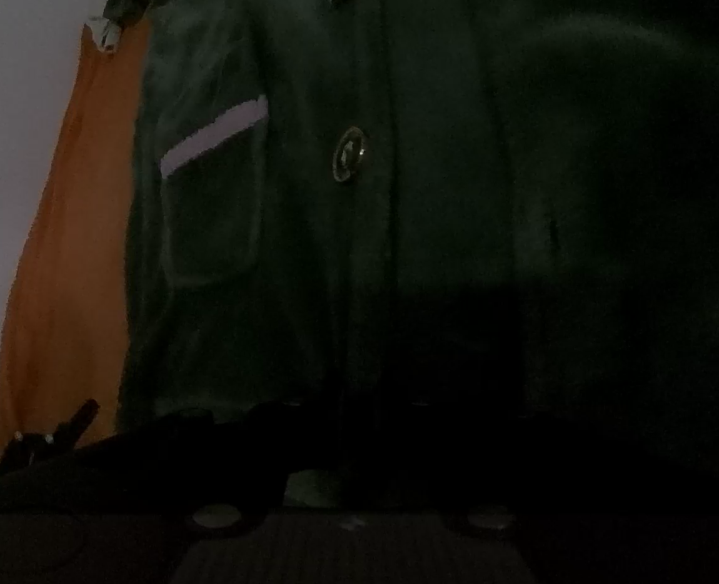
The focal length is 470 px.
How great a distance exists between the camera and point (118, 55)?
50.2cm

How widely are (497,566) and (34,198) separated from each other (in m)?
0.946

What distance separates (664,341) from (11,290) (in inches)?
37.06

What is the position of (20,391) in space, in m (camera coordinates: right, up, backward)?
(-0.596, -0.178, -0.647)

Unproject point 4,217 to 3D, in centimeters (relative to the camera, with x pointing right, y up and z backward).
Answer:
(-66.6, 13.4, -67.6)

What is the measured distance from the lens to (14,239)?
2.271 feet

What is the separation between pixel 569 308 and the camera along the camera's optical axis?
0.104 metres

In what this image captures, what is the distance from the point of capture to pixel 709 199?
3.19 inches

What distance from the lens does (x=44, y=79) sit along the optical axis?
0.700 m

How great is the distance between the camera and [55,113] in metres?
0.725

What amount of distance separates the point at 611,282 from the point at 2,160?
958 millimetres

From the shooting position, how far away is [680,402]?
0.281 feet

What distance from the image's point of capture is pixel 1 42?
2.033 ft

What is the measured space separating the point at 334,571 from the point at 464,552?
1.6cm

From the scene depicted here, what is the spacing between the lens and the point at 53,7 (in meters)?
0.681

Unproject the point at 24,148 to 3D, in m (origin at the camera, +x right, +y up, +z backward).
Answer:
(-0.644, 0.270, -0.690)
